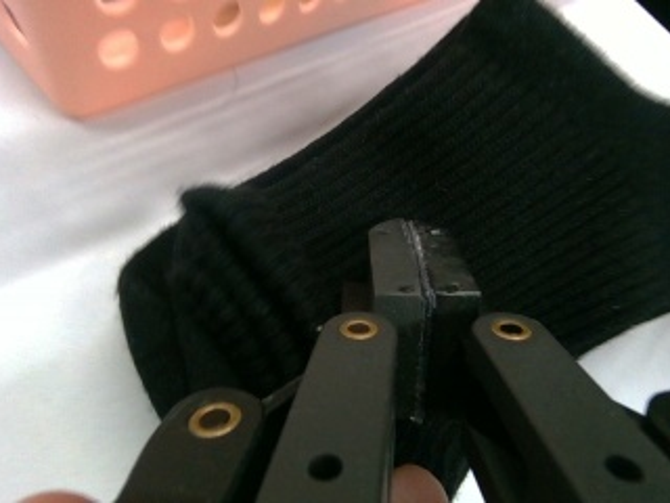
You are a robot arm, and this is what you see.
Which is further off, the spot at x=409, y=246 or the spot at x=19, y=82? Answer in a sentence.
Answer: The spot at x=19, y=82 is the more distant one.
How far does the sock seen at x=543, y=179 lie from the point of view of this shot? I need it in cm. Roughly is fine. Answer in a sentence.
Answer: I'd say 10 centimeters.
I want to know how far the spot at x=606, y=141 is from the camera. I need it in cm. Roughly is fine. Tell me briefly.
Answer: 9 centimeters, roughly.
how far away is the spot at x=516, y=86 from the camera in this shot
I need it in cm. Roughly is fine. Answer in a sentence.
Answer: It's roughly 9 centimeters from the lens.
